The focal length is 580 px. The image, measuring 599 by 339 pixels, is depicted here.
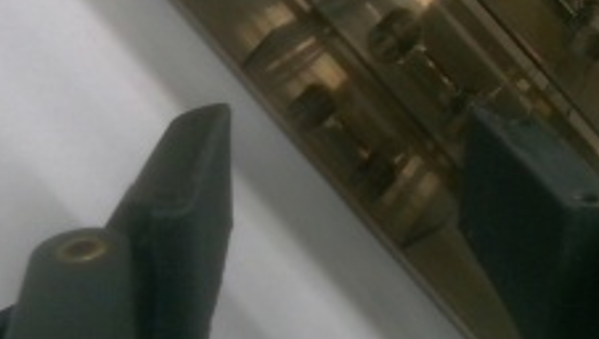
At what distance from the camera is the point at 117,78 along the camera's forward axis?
0.152 m

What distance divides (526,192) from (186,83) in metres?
0.109

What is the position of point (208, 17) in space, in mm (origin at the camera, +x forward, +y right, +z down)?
(167, -27, -45)

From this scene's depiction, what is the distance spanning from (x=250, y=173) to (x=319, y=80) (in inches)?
1.27

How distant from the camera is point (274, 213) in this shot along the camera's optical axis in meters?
0.161

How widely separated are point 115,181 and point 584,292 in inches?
4.09

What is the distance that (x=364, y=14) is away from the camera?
14.1 cm

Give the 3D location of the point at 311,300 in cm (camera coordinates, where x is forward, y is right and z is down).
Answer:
(15.5, 0.3, 3.4)

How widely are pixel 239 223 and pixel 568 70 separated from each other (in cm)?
8.7

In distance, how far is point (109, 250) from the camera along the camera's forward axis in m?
0.067

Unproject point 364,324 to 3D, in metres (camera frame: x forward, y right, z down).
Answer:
(0.162, 0.018, 0.042)

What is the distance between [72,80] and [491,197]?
10.7 cm

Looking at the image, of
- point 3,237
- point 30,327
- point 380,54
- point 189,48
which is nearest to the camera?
point 30,327

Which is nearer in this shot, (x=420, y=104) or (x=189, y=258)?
(x=189, y=258)

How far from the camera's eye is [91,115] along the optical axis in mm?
143

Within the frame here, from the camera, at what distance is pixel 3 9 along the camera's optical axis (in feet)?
0.466

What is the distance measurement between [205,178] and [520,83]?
0.084 m

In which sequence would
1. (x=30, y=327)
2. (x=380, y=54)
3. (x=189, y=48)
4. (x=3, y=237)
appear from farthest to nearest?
(x=189, y=48) > (x=380, y=54) > (x=3, y=237) > (x=30, y=327)

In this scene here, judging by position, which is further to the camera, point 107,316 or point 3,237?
point 3,237

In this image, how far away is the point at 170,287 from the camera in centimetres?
7.2

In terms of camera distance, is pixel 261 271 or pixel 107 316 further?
pixel 261 271

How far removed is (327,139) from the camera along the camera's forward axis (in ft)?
0.547

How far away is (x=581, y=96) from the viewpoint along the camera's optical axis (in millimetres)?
124
